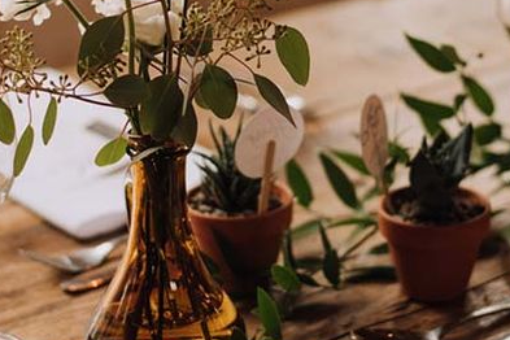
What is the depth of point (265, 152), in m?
1.198
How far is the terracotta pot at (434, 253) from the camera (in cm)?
122.1
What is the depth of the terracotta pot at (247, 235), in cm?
124.3
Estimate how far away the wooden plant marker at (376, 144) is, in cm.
127.5
